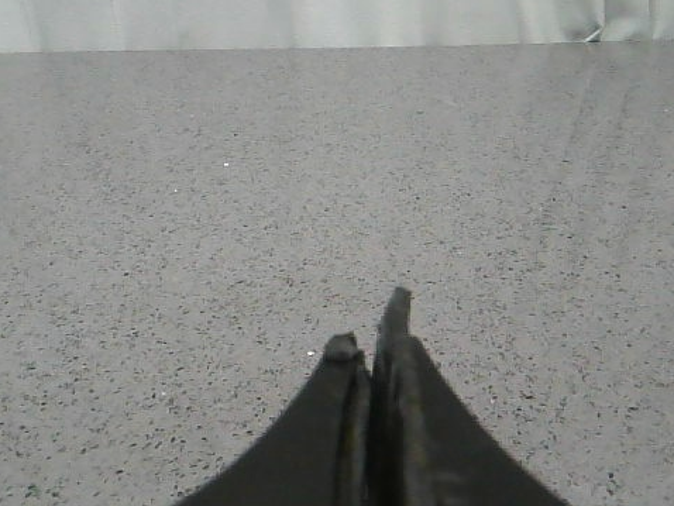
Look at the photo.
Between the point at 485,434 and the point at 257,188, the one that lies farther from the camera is the point at 257,188.
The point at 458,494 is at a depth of 7.2 centimeters.
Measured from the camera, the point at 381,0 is 73.6 centimeters away.
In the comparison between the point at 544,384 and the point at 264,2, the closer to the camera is the point at 544,384.
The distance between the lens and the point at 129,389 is 34.0 centimeters.
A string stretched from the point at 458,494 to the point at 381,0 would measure 72.8 centimeters.
